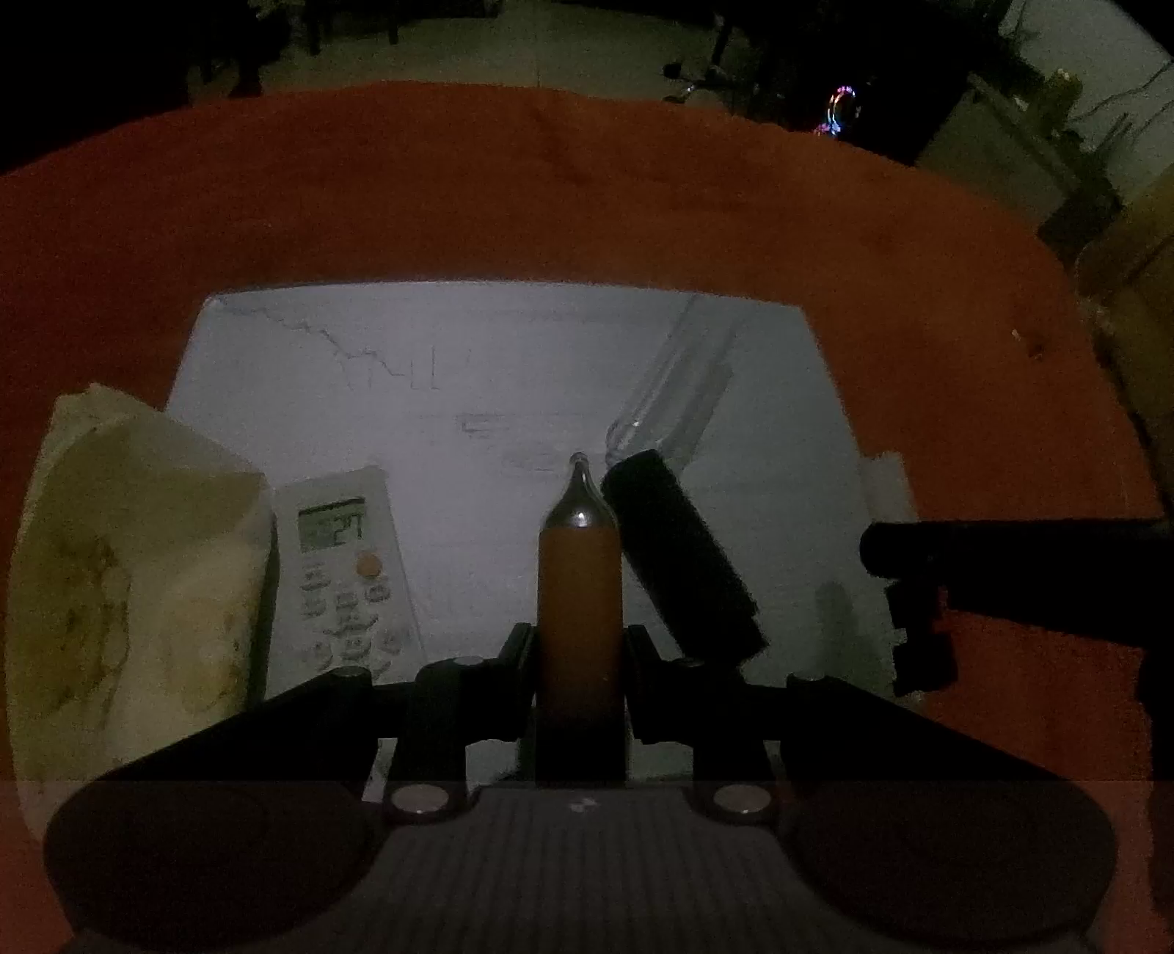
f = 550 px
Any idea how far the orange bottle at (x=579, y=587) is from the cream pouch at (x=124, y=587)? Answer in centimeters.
15.0

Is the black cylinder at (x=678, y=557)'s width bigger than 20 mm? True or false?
True.

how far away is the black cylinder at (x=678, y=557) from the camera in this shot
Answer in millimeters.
204

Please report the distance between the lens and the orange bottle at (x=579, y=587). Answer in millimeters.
132

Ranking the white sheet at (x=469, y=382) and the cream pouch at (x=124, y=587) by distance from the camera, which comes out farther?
white sheet

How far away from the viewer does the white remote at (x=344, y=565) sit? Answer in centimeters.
18.3

